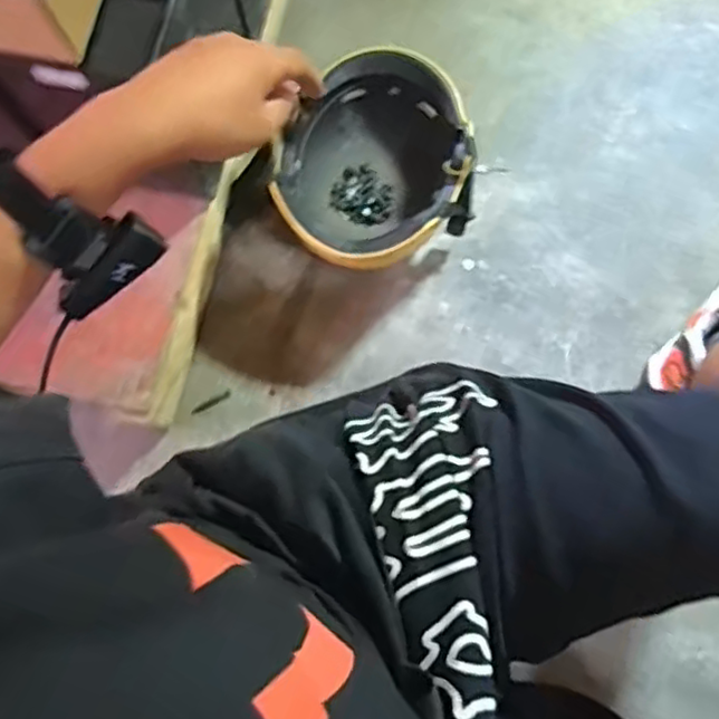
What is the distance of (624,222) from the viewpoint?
0.892m

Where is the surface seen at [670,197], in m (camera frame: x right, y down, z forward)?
(0.398, -0.208, 0.895)

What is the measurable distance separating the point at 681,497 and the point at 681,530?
1.9 centimetres

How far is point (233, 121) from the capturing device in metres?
0.422

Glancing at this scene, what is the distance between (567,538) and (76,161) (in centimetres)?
33.2

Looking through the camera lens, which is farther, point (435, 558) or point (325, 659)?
point (435, 558)

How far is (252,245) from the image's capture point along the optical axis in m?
0.889

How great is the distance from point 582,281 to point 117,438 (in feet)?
1.899

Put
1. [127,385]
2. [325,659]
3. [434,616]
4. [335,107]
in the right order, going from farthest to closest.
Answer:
[335,107]
[127,385]
[434,616]
[325,659]

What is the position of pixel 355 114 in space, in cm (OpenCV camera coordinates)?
(-0.4, -30.1, 86.2)

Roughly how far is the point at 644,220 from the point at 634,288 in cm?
9.2

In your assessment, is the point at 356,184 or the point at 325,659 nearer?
the point at 325,659

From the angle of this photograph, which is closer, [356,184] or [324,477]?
[324,477]

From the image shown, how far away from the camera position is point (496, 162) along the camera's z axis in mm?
909

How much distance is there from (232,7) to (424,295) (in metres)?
0.385

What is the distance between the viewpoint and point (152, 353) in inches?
30.46

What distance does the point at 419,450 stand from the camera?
0.454 meters

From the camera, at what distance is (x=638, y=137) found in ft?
2.990

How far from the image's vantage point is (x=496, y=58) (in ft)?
2.997

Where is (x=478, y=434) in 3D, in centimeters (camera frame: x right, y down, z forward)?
(7.3, 4.5, 45.0)

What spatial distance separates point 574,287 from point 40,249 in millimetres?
660

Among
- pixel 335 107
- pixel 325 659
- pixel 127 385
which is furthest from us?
pixel 335 107

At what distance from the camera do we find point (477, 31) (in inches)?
36.43
